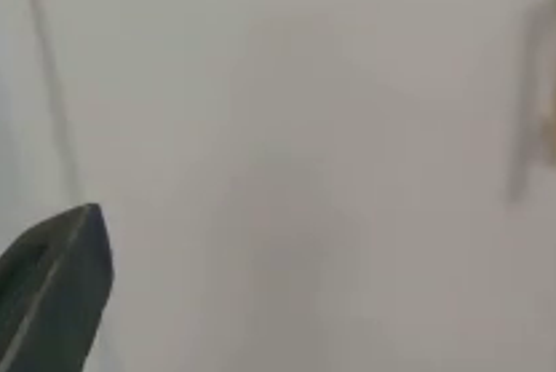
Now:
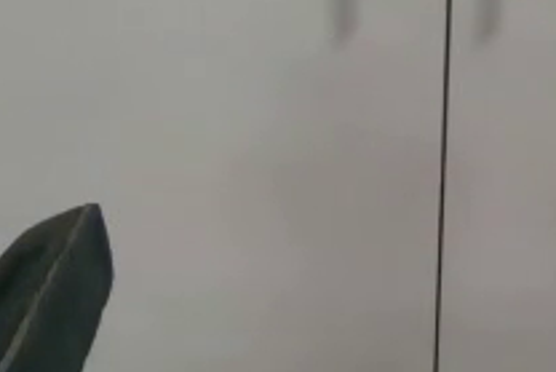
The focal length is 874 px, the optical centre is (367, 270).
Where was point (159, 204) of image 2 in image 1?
[352, 325]
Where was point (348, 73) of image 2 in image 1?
[517, 227]
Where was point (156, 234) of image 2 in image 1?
[344, 348]
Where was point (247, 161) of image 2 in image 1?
[428, 292]
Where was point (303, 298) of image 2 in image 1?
out of view
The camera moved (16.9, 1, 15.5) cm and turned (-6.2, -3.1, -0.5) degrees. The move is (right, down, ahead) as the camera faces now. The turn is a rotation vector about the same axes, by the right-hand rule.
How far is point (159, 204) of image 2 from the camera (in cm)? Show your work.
Same point in image 1: (352, 325)
Lens distortion: small
Corrected for the turn = (352, 325) rotated by (6.2, 3.1, 0.5) degrees = (399, 230)
Disparity in x = 399 - 159 = 240 px
Pixels from centre = 399 - 367 = 32 px
Depth = (focal length * move right - pixels from centre * move ahead) / disparity = (874 * 16.9 - 32 * 15.5) / 240 = (14770.6 - 496) / 240 = 14274.6 / 240 = 59.5 cm
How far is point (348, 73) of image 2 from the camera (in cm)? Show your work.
Same point in image 1: (517, 227)
Lens distortion: small
Corrected for the turn = (517, 227) rotated by (6.2, 3.1, 0.5) degrees = (569, 132)
Disparity in x = 569 - 348 = 221 px
Pixels from centre = 569 - 367 = 202 px
Depth = (focal length * move right - pixels from centre * move ahead) / disparity = (874 * 16.9 - 202 * 15.5) / 221 = (14770.6 - 3131) / 221 = 11639.6 / 221 = 52.7 cm
